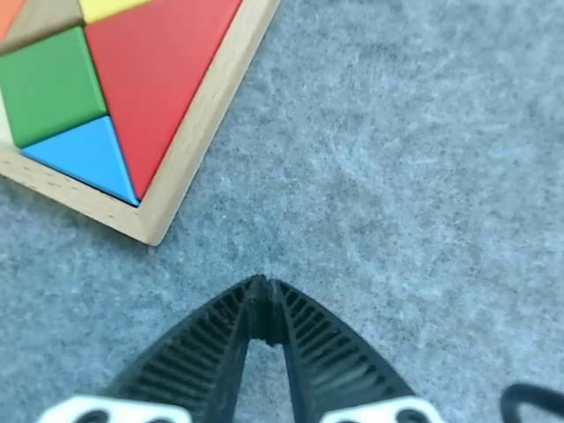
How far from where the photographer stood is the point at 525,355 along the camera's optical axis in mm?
128

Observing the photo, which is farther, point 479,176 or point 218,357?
point 479,176

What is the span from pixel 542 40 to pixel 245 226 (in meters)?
0.126

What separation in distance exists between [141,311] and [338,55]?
0.115m

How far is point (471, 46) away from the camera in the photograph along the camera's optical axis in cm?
14.4

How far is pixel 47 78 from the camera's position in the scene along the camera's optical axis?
0.141 meters

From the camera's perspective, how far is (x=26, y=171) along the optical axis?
13.7cm

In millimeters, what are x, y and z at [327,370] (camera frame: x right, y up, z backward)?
(8, -34, -86)

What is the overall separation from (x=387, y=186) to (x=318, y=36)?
6.2 centimetres

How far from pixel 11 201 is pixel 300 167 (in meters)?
0.107

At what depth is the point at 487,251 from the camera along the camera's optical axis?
133mm

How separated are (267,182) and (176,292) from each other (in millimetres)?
49

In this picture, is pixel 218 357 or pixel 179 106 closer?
pixel 218 357

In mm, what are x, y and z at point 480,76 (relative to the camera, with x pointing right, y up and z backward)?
(67, 48, -142)

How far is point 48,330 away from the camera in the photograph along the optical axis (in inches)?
5.44

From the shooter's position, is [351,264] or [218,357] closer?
[218,357]

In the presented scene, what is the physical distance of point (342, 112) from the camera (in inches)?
5.64

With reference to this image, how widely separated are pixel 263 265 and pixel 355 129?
0.058 m

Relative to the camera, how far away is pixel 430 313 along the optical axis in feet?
0.432

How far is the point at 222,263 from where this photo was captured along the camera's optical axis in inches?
5.44

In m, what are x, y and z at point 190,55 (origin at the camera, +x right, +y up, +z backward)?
(-0.035, 0.055, -0.140)
